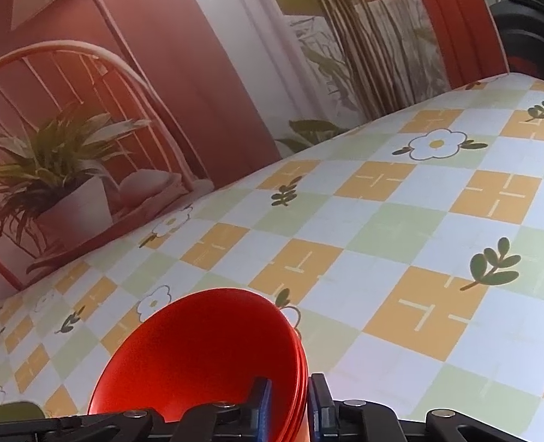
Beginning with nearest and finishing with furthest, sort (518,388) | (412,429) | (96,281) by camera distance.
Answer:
(412,429), (518,388), (96,281)

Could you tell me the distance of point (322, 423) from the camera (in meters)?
0.092

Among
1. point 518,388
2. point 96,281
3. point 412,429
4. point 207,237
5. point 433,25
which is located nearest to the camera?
point 412,429

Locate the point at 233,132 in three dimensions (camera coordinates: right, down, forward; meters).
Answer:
(-0.057, -0.133, 0.605)

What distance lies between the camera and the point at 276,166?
48.1cm

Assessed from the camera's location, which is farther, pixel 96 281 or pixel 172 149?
pixel 172 149

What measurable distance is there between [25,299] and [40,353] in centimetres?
20.5

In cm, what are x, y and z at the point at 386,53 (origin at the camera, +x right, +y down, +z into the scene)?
(16.4, -25.4, 55.4)

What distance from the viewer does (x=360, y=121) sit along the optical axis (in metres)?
0.605

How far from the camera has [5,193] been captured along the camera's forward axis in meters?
0.573

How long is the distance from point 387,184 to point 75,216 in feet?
1.688

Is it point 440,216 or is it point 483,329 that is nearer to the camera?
point 483,329

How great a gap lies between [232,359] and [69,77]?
503 mm

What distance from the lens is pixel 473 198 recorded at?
277 mm

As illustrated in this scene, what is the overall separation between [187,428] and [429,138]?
36.1 cm

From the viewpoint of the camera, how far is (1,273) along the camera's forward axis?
646 mm

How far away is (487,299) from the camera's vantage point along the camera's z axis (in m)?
0.206

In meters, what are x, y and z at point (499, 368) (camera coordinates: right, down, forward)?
(0.114, 0.070, 0.172)

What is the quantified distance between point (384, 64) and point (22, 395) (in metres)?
0.638

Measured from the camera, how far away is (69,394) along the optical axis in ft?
1.040

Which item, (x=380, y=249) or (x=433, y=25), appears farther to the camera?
(x=433, y=25)

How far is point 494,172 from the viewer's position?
0.946 feet

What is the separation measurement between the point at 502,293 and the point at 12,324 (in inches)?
24.12
